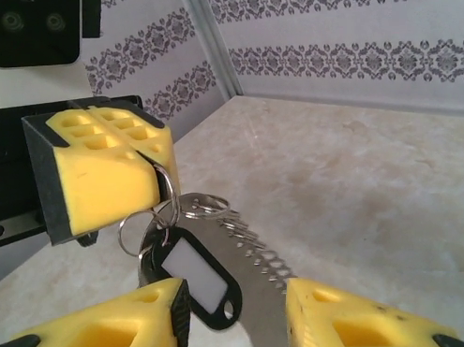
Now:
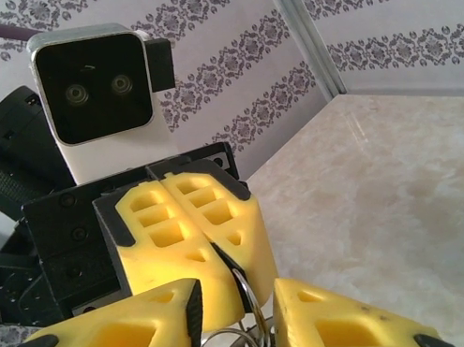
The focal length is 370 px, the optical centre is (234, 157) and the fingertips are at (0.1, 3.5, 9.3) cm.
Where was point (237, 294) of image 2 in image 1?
[155, 182]
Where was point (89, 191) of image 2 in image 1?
[11, 113]
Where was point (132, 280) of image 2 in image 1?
[65, 174]
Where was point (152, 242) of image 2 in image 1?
[84, 146]
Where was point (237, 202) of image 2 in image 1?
[154, 129]
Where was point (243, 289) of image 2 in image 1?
[162, 177]
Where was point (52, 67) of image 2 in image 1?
out of view
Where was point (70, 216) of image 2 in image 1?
out of view
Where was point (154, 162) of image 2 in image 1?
[74, 98]
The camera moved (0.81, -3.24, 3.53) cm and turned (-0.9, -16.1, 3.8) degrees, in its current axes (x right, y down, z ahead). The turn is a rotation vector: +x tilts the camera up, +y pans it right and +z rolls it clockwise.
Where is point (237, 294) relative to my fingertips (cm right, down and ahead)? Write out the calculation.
In image 1: (155, 182)
Lens distortion: small
With the camera's turn undone = (155, 182) rotated by (0.9, 16.1, -3.8) degrees = (262, 177)
Parallax in y = 177 - 294 = -117 px
Pixels from centre = 177 - 157 = 20 px
Depth = (focal length * move down - pixels from centre * move ahead) / parallax = (370 * (-3.24) - 20 * 3.53) / (-117) = (-1198.8 - 70.6) / (-117) = -1269.4 / (-117) = 10.8 cm
Right of the camera = (x - centre x) * depth / focal length = (237 - 234) * 10.8 / 370 = 0.1 cm
Down from the camera = (y - centre y) * depth / focal length = (294 - 157) * 10.8 / 370 = 4.0 cm
Offset = (right, down, depth) - fingertips = (0.1, 4.0, 10.8) - (0.1, 3.5, 9.3) = (0.0, 0.5, 1.5) cm
Between the fingers? maybe
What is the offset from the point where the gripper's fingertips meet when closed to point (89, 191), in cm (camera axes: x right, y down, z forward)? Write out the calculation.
In image 1: (11, 113)
Lens distortion: small
With the camera's turn undone = (11, 113) rotated by (0.9, 16.1, -3.8) degrees = (133, 122)
Parallax in y = 122 - 191 = -69 px
Pixels from centre = 122 - 157 = -35 px
Depth = (focal length * move down - pixels from centre * move ahead) / parallax = (370 * (-3.24) - (-35) * 3.53) / (-69) = (-1198.8 - (-123.55)) / (-69) = -1075.25 / (-69) = 15.6 cm
Right of the camera = (x - centre x) * depth / focal length = (89 - 234) * 15.6 / 370 = -6.1 cm
Down from the camera = (y - centre y) * depth / focal length = (191 - 157) * 15.6 / 370 = 1.4 cm
Offset = (right, down, depth) - fingertips = (-6.1, 1.4, 15.6) - (0.1, 3.5, 9.3) = (-6.2, -2.1, 6.3) cm
Between the fingers? no
